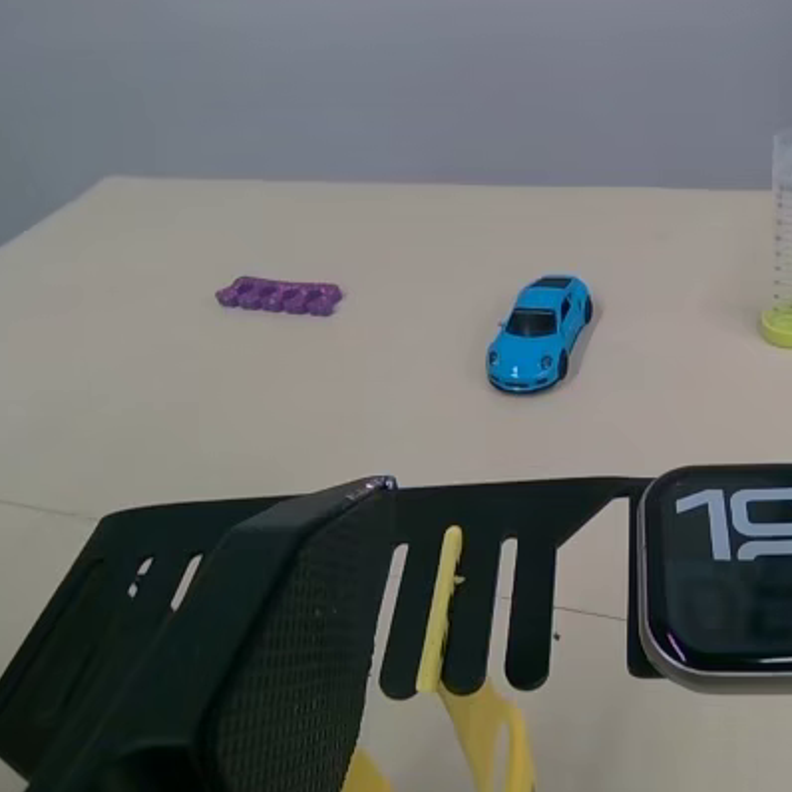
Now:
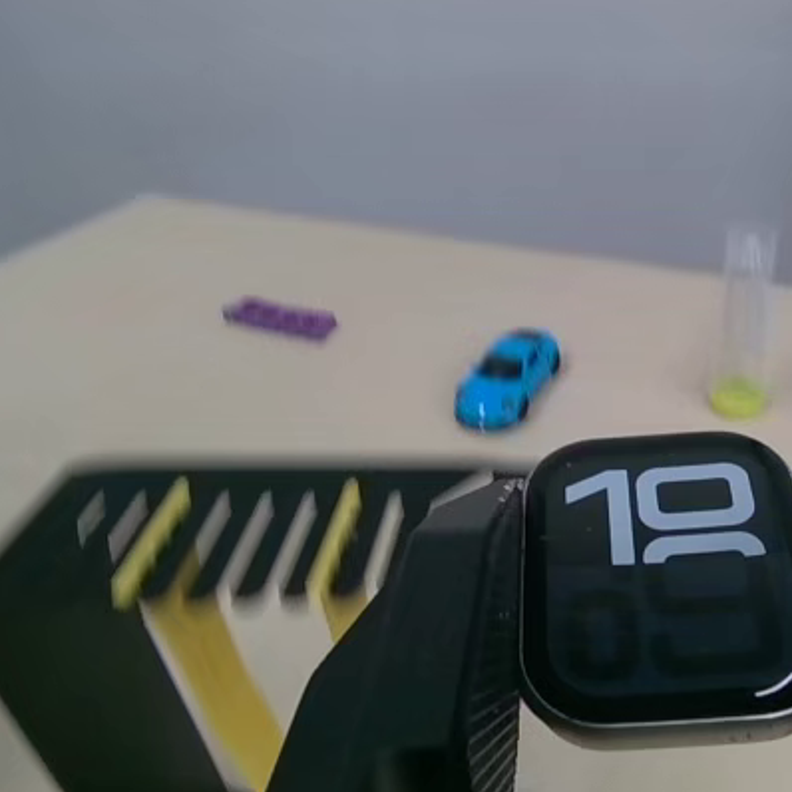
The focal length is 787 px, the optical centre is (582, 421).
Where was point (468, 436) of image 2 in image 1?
[508, 403]
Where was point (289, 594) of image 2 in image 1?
[394, 686]
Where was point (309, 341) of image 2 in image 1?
[315, 318]
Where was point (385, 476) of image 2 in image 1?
[478, 504]
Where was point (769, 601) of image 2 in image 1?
on the gripper
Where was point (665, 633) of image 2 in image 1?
on the gripper
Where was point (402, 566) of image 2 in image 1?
on the gripper
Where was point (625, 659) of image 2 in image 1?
on the gripper
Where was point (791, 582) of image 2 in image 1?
on the gripper
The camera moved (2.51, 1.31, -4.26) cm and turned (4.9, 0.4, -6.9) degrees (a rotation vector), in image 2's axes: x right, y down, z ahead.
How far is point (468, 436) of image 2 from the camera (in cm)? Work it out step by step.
Match in image 1: (508, 403)
Lens distortion: small
Corrected for the turn = (508, 403) rotated by (-4.9, -0.4, 6.9) degrees = (501, 461)
Disparity in x = 501 - 468 = 33 px
Pixels from centre = 501 - 582 = -81 px
Depth = (focal length × move right - pixels from centre × move ahead) / disparity = (787 × 2.51 - (-81) × (-4.26)) / 33 = (1975.37 - 345.06) / 33 = 1630.31 / 33 = 49.4 cm
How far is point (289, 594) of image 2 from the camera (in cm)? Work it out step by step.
Match in image 1: (394, 686)
Lens distortion: small
Corrected for the turn = (394, 686) rotated by (-4.9, -0.4, 6.9) degrees = (346, 738)
Disparity in y = 738 - 594 = 144 px
Pixels from centre = 738 - 421 = 317 px
Depth = (focal length × move down - pixels from centre × move ahead) / disparity = (787 × 1.31 - 317 × (-4.26)) / 144 = (1030.97 - (-1350.42)) / 144 = 2381.39 / 144 = 16.5 cm
